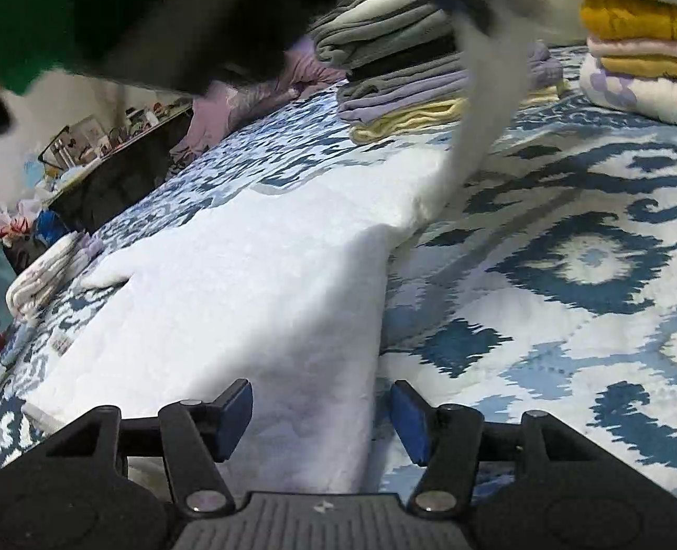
Query: Distance of the bedspread located at column 588, row 266 relative to the spot at column 136, row 63? Measure in cm. No need to be exact.
Result: Approx. 20 cm.
Query: Checking: how far is the spot at column 502, row 398 from my camera right now? Measure in cm. No need to be exact.
Result: Approx. 13 cm.
Query: the depth at the bedspread located at column 588, row 266? Measure in cm. No need to be exact.
Result: Approx. 16 cm.
